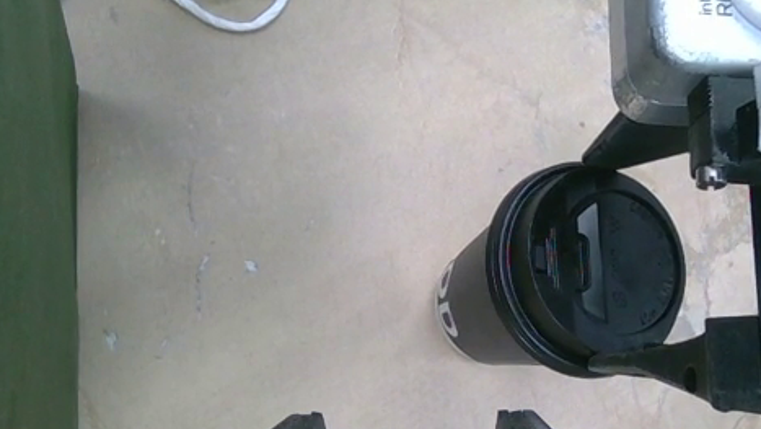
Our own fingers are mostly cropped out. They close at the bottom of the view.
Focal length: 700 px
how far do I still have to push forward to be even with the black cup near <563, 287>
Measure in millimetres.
110 millimeters
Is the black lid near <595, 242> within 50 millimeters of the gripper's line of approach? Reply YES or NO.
NO
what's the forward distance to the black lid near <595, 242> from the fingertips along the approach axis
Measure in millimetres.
128 millimeters
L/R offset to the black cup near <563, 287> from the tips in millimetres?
Right: 52 millimeters
